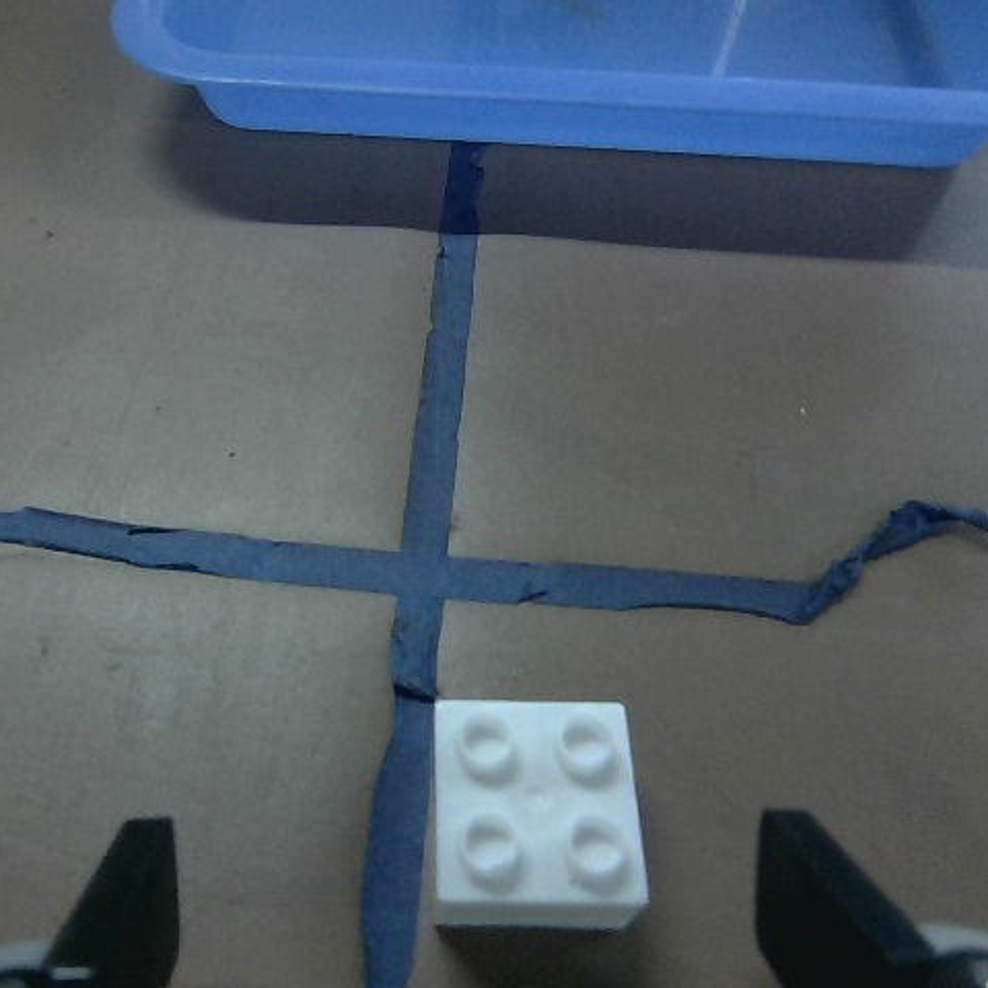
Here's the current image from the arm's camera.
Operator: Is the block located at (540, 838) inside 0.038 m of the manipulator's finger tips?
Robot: Yes.
